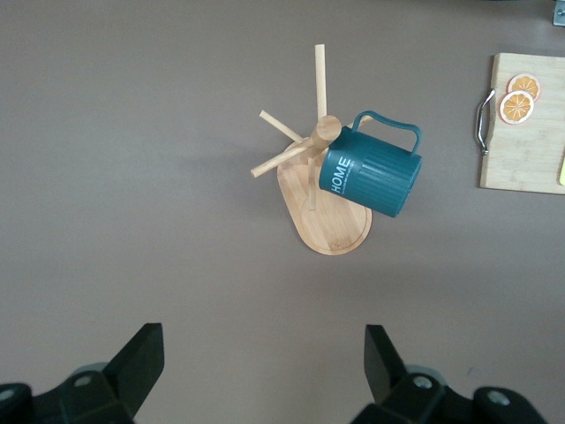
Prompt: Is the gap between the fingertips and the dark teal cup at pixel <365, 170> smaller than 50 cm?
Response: Yes.

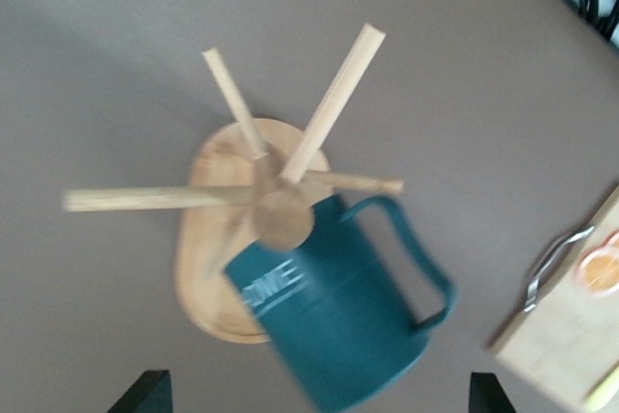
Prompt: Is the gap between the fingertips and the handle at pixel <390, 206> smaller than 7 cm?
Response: No.

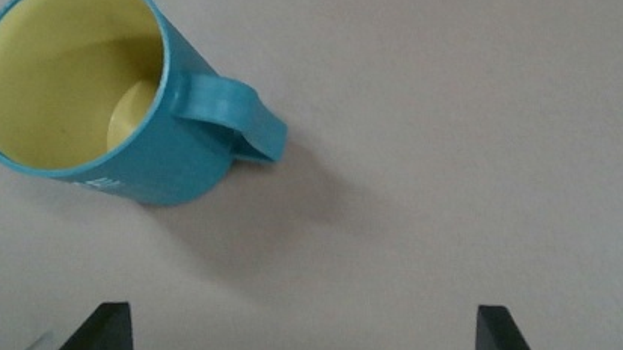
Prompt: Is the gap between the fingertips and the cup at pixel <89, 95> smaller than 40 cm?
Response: Yes.

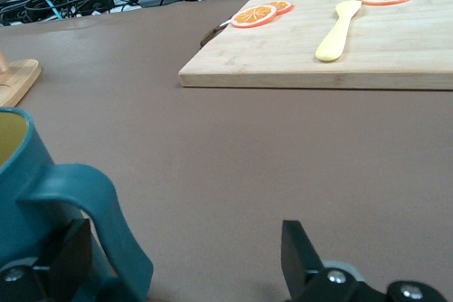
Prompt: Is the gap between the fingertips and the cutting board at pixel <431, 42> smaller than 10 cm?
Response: No.

